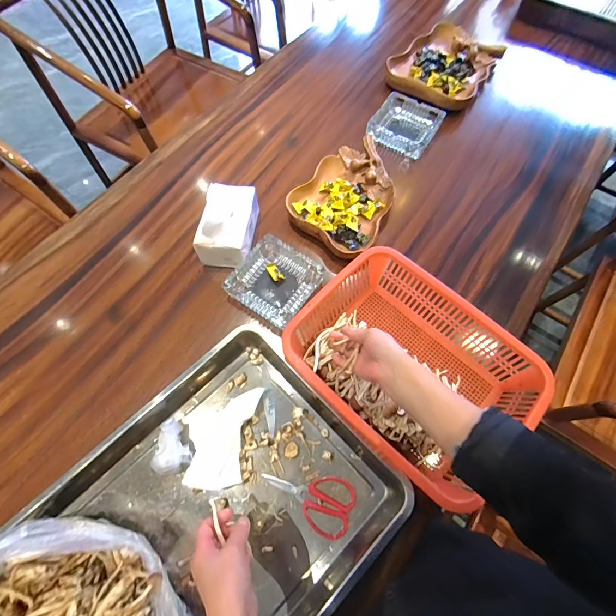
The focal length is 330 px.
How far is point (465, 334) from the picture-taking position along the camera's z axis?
1.964 feet

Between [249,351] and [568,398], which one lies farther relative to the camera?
[568,398]

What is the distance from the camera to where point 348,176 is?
771 millimetres

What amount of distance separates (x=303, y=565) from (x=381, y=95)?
107.1cm

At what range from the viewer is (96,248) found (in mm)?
706

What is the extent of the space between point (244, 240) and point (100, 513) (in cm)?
50.8

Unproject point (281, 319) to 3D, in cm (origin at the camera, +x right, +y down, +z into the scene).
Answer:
(-5.2, 2.1, 63.7)

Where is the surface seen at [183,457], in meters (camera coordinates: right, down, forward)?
(-0.195, 0.234, 0.524)

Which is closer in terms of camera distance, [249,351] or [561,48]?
[249,351]

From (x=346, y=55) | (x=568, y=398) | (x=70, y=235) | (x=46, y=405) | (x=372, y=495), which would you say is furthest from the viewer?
(x=346, y=55)

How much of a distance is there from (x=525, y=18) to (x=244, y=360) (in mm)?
1404

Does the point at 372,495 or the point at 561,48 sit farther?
the point at 561,48

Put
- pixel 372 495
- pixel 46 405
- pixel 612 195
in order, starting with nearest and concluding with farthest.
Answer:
1. pixel 372 495
2. pixel 46 405
3. pixel 612 195

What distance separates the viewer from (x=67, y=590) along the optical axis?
42.5cm

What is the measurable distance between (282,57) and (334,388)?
1024mm

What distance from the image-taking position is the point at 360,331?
1.549 ft

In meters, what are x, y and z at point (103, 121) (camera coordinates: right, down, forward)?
(-0.748, -0.682, 1.218)

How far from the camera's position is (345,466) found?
1.782 ft

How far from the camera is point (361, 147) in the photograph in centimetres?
81.1

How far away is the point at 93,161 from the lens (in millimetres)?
1399

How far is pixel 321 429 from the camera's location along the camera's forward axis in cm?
56.2

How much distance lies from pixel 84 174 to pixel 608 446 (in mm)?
2402

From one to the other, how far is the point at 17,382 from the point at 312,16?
2.398 metres
